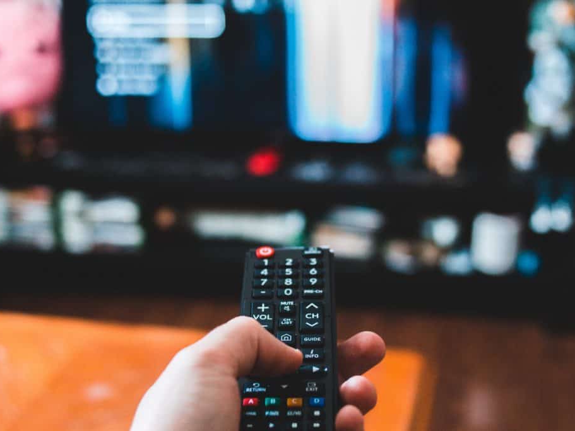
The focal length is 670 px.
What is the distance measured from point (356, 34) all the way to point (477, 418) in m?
1.14

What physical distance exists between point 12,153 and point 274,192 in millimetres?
939

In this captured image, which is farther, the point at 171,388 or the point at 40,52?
the point at 40,52

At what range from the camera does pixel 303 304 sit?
2.26 feet

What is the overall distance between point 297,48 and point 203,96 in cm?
35

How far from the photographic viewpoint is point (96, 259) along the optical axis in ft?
7.27

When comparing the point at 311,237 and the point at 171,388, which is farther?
the point at 311,237

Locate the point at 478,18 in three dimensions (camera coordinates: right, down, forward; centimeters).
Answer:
(56, -58, 197)

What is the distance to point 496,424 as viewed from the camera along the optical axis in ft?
5.05

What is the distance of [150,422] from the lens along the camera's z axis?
1.85 ft

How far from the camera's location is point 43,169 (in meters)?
2.17

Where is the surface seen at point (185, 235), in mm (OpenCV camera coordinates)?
(-337, 65, 2217)

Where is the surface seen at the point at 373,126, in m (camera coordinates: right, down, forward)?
(0.27, -0.28, 2.09)

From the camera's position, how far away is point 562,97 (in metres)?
1.96

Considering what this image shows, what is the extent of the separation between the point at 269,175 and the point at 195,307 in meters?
0.48

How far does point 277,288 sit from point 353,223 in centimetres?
140

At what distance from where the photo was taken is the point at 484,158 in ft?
6.77

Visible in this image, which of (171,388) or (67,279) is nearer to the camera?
(171,388)

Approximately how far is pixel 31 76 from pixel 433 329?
159 cm

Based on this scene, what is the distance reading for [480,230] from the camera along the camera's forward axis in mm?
1979

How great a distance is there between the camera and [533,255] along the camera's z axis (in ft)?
6.56
